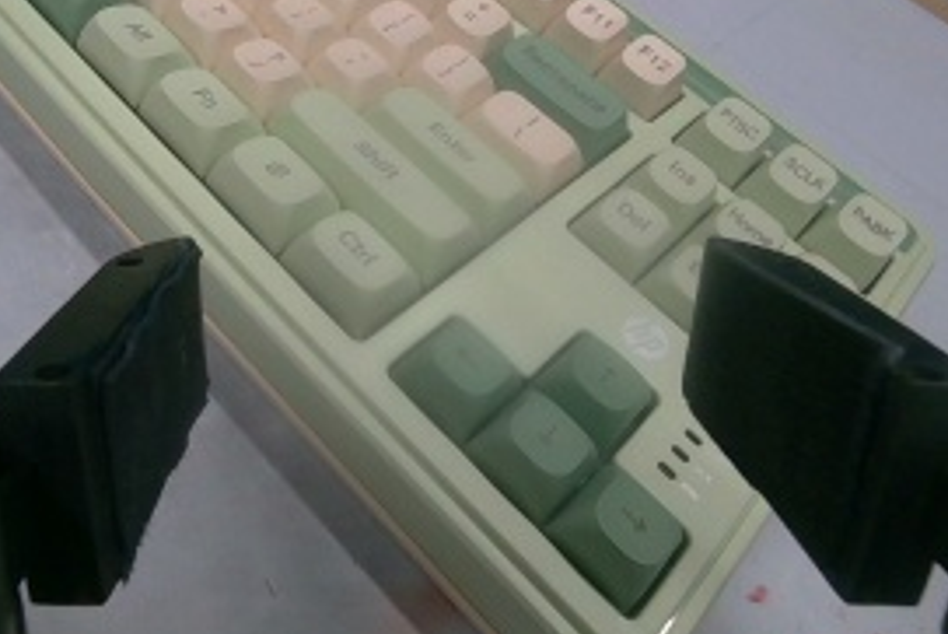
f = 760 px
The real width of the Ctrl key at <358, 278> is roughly 2.2 cm.
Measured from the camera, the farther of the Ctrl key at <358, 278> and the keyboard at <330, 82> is the keyboard.
